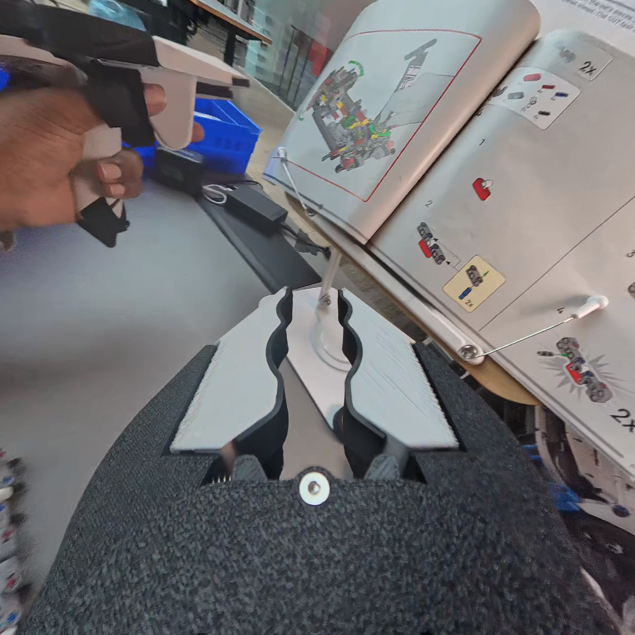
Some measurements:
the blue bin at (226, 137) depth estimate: 0.529 m
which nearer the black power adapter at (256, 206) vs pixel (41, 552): Pixel (41, 552)
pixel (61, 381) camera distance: 0.228 m
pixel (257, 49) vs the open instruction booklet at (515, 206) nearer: The open instruction booklet at (515, 206)
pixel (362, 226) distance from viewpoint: 0.232 m
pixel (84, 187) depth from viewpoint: 0.200 m
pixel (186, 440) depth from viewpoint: 0.064 m
